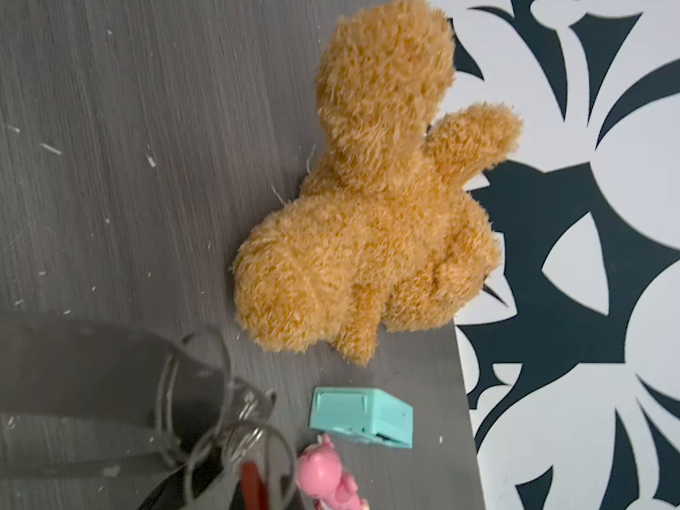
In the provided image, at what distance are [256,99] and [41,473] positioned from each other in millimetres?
271

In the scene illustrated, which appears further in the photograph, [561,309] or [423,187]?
[561,309]

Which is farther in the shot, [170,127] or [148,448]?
[170,127]

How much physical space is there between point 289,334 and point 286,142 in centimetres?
18.4

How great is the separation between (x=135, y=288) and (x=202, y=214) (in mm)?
68

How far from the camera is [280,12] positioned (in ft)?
1.213

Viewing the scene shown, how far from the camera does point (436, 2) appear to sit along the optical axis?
2.071ft

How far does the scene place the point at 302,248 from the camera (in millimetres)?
229

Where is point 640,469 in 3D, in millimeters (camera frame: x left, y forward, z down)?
(-354, 572, 243)

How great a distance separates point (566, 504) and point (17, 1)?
76.2cm

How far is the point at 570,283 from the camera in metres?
0.589

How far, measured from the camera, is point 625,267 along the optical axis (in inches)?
22.09

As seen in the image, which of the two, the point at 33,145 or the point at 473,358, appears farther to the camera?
the point at 473,358

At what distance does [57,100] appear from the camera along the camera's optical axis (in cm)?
19.6

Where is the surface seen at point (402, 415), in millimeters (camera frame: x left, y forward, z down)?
(-44, 330, 115)

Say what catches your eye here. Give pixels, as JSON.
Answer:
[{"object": "keyring", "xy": [239, 441]}, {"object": "black fob", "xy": [167, 499]}]

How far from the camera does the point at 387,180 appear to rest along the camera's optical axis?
0.928ft

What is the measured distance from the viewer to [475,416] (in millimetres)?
661
